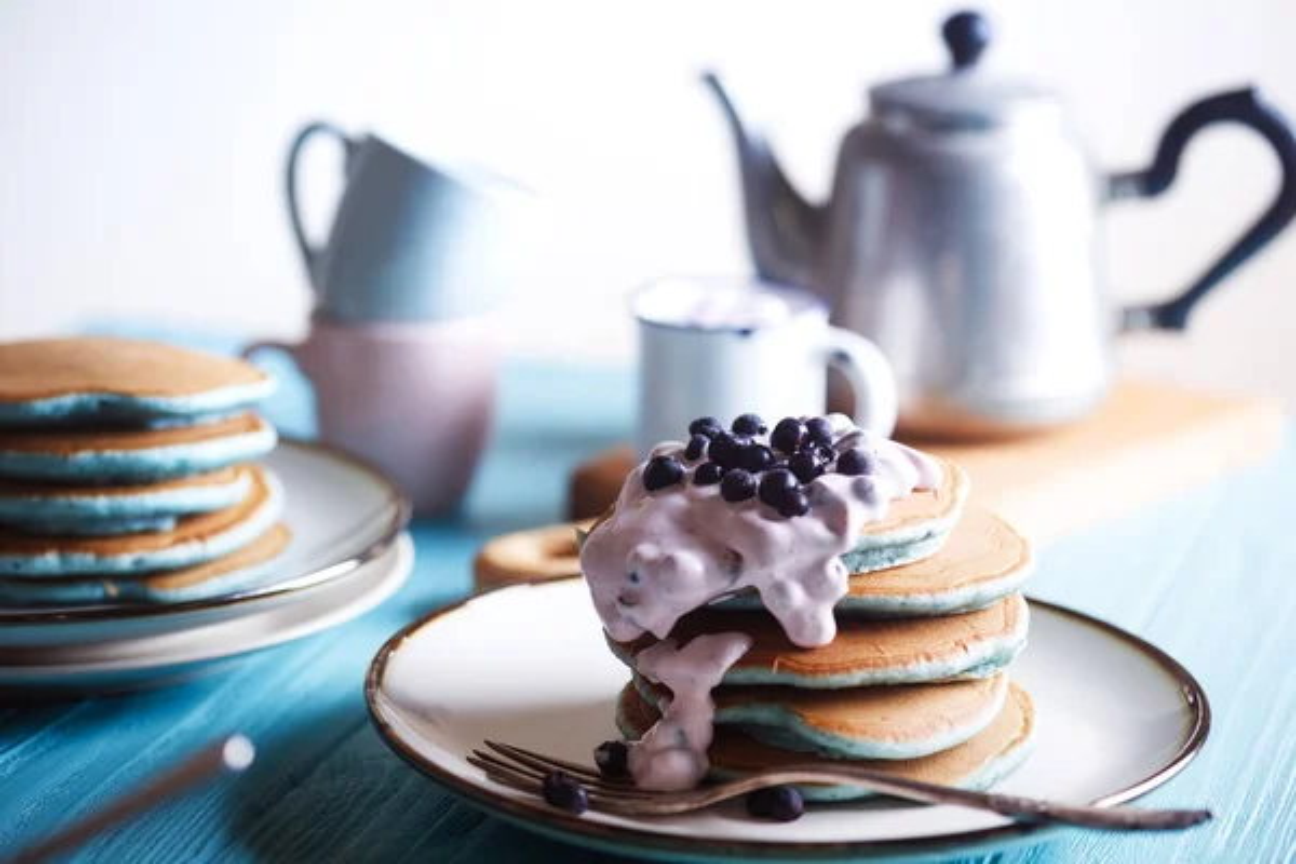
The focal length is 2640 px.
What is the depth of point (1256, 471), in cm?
115.3
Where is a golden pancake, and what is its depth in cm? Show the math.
Pixel: (860, 646)
Opposite edges: (614, 651), (1024, 642)
Size in pixels = sqrt((1024 - 614)**2 + (651 - 642)**2) = 410 px
Actual size ~ 11.3 cm
Depth = focal length * actual size / size in pixels = 2640 * 11.3 / 410 = 72.8 cm
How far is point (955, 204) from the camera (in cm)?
105.7
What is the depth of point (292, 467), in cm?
99.9
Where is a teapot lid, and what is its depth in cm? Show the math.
Pixel: (962, 87)
Opposite edges: (869, 93), (1050, 91)
Size in pixels = sqrt((1050 - 869)**2 + (93 - 91)**2) = 181 px
Actual size ~ 7.3 cm
Depth = focal length * actual size / size in pixels = 2640 * 7.3 / 181 = 106.5 cm
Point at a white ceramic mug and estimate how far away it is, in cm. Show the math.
Pixel: (746, 357)
Opposite edges: (640, 348), (891, 370)
Size in pixels = sqrt((891 - 640)**2 + (370 - 348)**2) = 252 px
Actual size ~ 9.4 cm
Depth = focal length * actual size / size in pixels = 2640 * 9.4 / 252 = 98.5 cm
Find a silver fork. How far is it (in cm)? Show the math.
Pixel: (806, 774)
Opposite edges: (469, 761), (1208, 819)
Size in pixels = sqrt((1208 - 469)**2 + (819 - 761)**2) = 741 px
Actual size ~ 20.0 cm
Depth = focal length * actual size / size in pixels = 2640 * 20.0 / 741 = 71.3 cm
